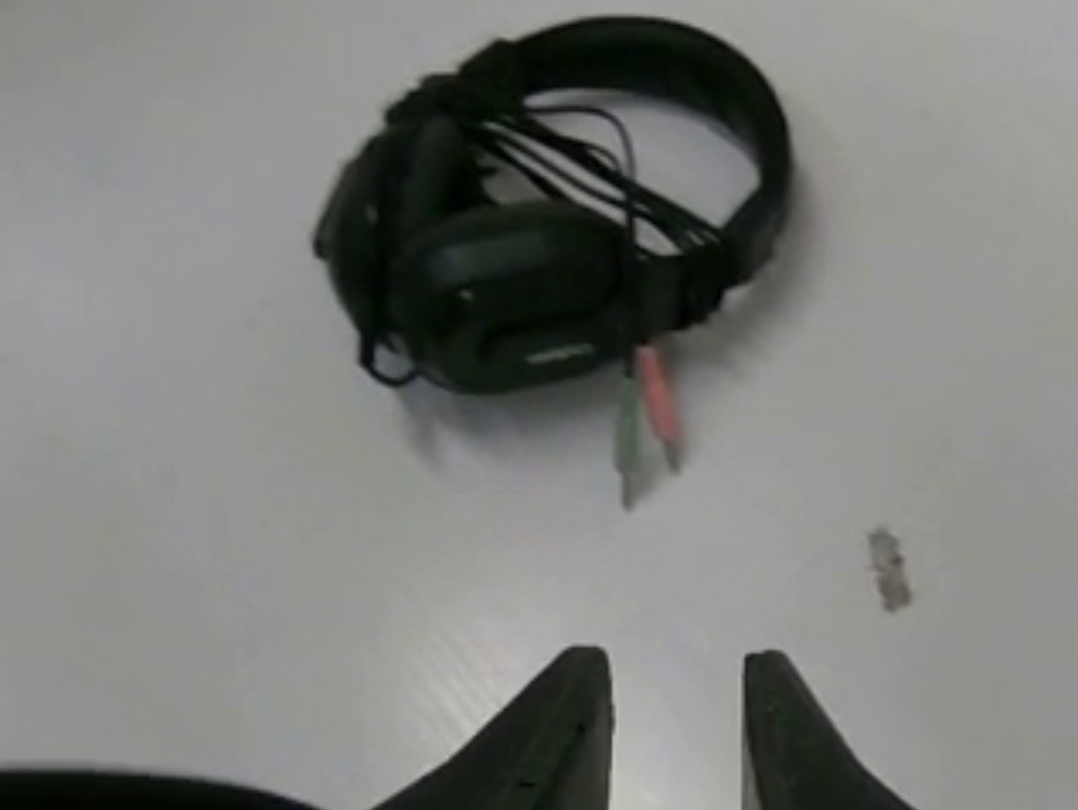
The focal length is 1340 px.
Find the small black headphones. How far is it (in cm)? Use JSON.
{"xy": [501, 297], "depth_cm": 45.3}
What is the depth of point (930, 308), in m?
0.51
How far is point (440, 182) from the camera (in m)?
0.48
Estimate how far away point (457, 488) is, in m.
0.49
